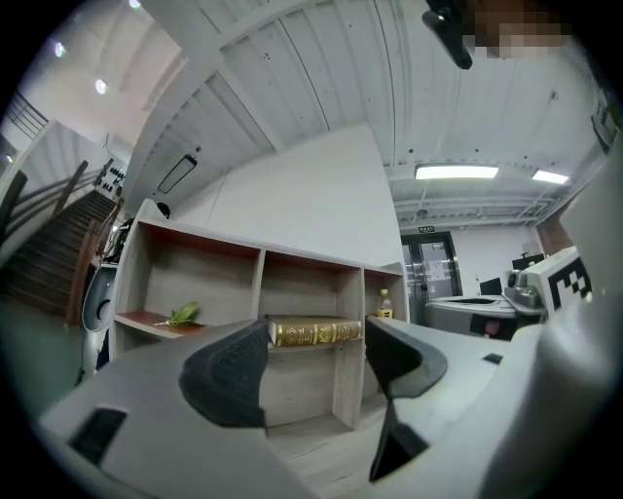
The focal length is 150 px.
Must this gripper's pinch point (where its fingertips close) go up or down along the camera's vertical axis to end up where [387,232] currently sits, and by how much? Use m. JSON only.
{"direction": "up", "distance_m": 0.140}

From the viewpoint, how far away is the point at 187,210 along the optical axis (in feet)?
6.82

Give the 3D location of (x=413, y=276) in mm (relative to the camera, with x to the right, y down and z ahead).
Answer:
(2181, 621, 2819)

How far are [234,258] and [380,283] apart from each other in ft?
1.97

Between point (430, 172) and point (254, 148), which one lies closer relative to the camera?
point (430, 172)

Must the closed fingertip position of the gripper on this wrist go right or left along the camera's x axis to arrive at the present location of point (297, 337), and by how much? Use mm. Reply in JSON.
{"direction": "left", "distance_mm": 40}

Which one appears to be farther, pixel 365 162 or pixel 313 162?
pixel 313 162

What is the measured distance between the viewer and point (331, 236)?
883 mm

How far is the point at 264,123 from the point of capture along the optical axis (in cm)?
112.8

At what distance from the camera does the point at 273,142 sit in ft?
4.42

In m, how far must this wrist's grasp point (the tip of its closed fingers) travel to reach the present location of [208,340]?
0.08

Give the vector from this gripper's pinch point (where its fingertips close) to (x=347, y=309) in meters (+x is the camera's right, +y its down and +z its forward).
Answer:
(0.105, 0.152, 0.353)

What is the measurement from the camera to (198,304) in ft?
1.05

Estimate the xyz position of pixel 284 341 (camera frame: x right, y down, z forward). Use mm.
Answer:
(-55, 182, 254)

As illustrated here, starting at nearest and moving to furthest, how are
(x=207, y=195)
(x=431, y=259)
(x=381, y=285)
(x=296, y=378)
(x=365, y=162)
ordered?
1. (x=296, y=378)
2. (x=381, y=285)
3. (x=365, y=162)
4. (x=207, y=195)
5. (x=431, y=259)

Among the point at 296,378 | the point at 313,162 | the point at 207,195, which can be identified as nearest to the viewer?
the point at 296,378

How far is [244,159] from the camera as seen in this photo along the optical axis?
1.73m

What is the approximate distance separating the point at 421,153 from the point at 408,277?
2.44 meters

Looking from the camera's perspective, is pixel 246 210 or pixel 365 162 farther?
pixel 246 210

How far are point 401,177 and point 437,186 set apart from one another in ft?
2.82

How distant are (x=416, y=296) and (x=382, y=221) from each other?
283.9 cm

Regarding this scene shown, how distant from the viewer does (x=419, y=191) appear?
2.00 meters

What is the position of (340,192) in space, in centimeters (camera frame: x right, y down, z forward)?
(18.9, -38.8, 98.2)

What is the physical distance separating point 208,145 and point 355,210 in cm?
204.9

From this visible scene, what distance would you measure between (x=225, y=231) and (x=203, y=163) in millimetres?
1369

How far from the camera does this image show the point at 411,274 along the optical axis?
9.337ft

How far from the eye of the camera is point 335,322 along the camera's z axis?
33.5 centimetres
